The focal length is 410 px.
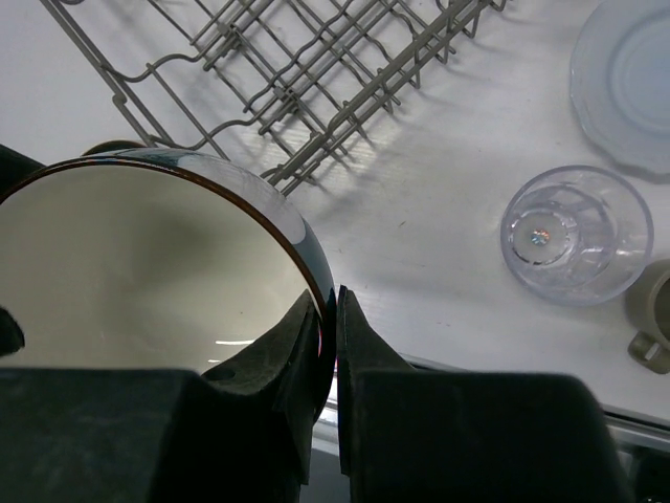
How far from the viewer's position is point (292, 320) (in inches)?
4.35

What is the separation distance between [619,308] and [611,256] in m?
0.058

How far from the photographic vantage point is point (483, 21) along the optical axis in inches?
13.17

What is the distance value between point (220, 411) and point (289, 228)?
0.285 ft

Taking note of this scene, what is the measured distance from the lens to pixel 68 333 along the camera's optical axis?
154mm

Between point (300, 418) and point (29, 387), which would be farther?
point (300, 418)

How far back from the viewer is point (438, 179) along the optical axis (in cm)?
34.7

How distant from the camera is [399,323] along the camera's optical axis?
358 millimetres

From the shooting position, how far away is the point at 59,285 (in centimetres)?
15.0

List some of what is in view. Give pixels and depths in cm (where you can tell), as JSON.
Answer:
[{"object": "clear glass", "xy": [577, 236]}, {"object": "bowl", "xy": [147, 272], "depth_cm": 16.6}]

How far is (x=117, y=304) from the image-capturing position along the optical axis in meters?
0.164

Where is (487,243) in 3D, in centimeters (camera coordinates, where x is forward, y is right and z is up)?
(34.0, 11.9, 0.5)

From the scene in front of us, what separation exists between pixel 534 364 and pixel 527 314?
0.133 feet

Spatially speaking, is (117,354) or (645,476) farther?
(645,476)

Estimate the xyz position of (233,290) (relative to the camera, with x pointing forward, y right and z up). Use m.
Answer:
(0.171, -0.045, -0.017)

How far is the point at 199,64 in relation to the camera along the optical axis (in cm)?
39.1

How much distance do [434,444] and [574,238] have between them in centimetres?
34.3

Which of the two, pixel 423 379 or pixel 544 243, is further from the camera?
pixel 544 243
